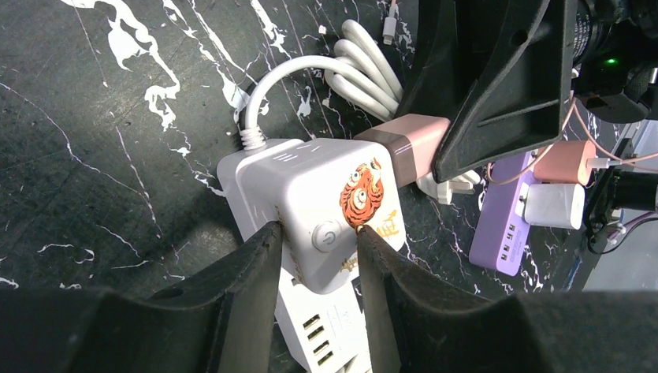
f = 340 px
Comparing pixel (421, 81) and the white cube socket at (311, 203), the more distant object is pixel (421, 81).
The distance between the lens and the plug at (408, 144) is 17.5 cm.
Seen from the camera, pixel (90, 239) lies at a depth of 16.9 cm.
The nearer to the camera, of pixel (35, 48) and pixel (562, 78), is pixel (35, 48).
